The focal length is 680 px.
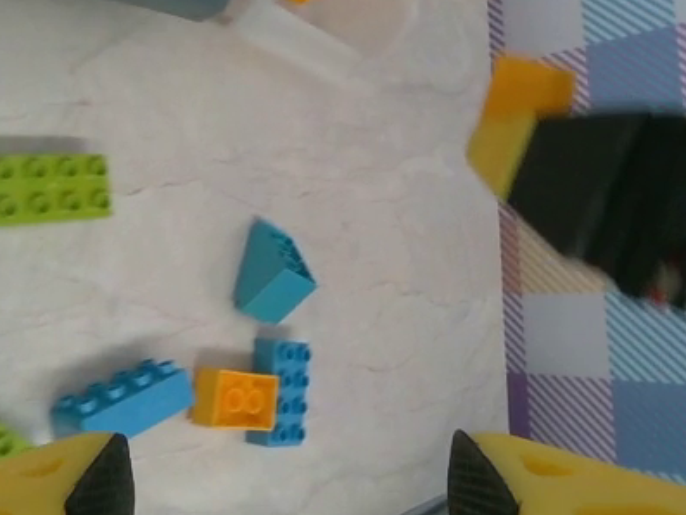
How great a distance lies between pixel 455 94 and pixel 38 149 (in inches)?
17.14

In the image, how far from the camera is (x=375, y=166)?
0.543 metres

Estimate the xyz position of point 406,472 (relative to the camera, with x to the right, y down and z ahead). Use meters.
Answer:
(0.050, 0.172, 0.562)

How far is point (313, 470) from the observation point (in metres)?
0.470

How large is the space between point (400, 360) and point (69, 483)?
19.52 inches

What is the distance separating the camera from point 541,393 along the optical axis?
77.3 cm

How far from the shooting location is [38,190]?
0.297 m

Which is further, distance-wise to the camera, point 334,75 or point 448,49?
point 448,49

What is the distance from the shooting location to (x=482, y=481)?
0.083 metres

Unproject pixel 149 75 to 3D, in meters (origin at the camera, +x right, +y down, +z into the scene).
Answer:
(-0.109, -0.103, 0.371)

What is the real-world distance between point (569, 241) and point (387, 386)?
31.8 centimetres

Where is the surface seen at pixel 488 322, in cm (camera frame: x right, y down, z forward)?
(14.1, 6.2, 68.4)

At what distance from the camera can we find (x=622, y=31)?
71.0cm

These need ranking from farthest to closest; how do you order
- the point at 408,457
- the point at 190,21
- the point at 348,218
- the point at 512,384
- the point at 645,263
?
the point at 512,384 > the point at 408,457 > the point at 348,218 > the point at 190,21 > the point at 645,263

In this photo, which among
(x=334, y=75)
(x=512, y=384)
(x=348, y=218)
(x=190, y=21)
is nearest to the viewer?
(x=190, y=21)

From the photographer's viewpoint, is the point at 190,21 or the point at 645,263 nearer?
the point at 645,263

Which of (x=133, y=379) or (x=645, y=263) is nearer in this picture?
(x=645, y=263)

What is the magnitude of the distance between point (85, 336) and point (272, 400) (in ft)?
0.400

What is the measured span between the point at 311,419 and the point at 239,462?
2.76 inches

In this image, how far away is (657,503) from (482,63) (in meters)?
0.682

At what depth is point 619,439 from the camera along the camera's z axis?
72.6 centimetres

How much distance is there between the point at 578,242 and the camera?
0.247 meters

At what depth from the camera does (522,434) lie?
78.6 centimetres
